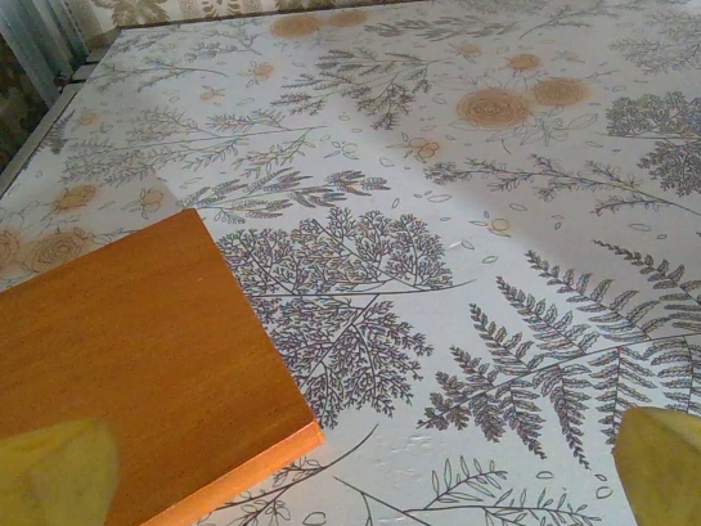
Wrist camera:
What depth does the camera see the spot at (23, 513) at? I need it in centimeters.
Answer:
7.2 centimeters
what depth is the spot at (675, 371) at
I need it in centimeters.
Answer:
17.2 centimeters
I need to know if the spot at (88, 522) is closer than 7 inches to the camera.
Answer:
yes
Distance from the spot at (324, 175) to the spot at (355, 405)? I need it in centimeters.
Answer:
12.9 centimeters
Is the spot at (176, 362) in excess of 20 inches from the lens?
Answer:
no
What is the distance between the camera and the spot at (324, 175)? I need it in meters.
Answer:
0.261 meters
